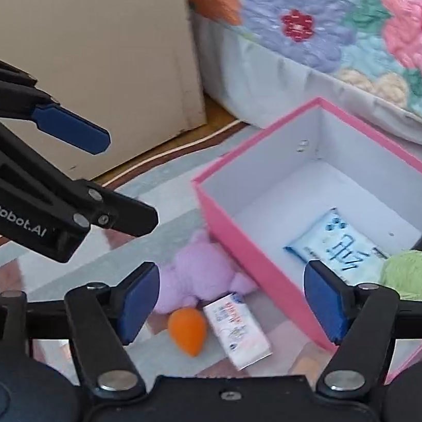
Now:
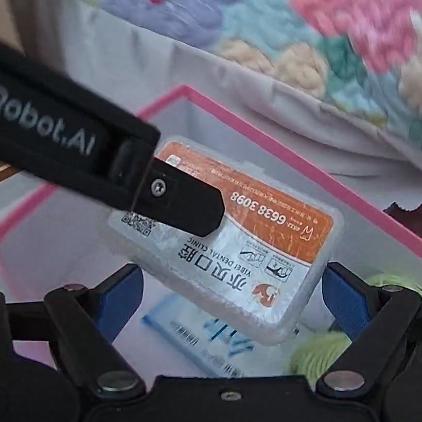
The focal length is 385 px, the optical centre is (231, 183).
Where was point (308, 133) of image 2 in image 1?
[397, 132]
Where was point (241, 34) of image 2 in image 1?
[353, 65]
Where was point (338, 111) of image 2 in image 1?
[415, 116]
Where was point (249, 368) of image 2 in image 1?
[355, 279]
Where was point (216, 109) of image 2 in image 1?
[339, 113]
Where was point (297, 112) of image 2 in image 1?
[390, 118]
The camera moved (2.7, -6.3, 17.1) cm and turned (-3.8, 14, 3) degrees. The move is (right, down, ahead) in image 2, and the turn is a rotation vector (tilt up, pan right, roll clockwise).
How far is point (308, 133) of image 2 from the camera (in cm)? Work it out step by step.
Match in image 1: (397, 132)
Lens distortion: too large to triangulate
Depth ≈ 33.3 cm
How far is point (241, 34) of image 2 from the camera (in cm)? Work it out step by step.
Match in image 1: (353, 65)
Lens distortion: too large to triangulate
Depth ≈ 31.2 cm
